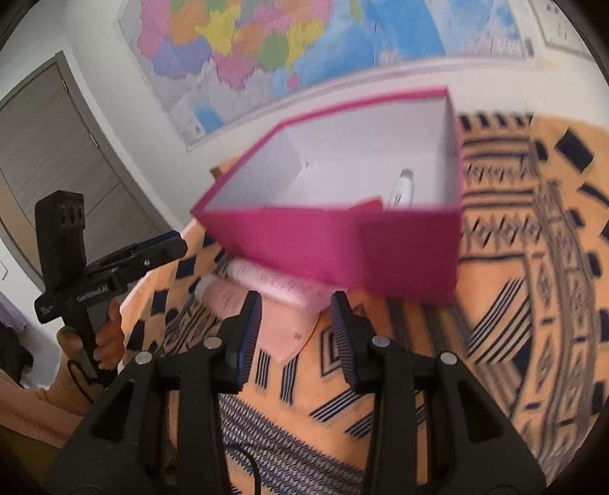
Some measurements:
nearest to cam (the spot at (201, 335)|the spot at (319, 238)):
the spot at (319, 238)
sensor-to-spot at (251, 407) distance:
166 mm
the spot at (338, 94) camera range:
342 mm
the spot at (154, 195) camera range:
1259 mm
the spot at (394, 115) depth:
275 mm
